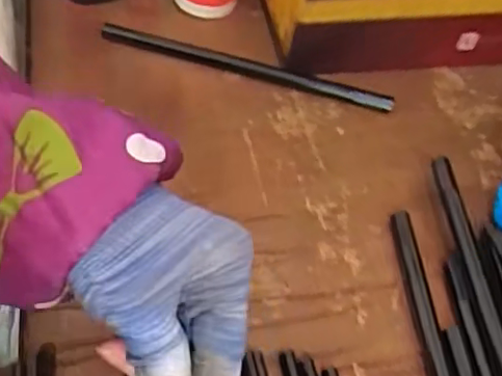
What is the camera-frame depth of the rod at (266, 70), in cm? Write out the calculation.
Opposite edges: (100, 29), (394, 106)
True span across the view ~ 23.3 cm
Span in pixels = sqrt((394 - 100)**2 + (106 - 29)**2) = 304 px
Focal length ~ 620 px
Distance = focal length * true span / span in pixels = 620 * 23.3 / 304 = 47.5 cm
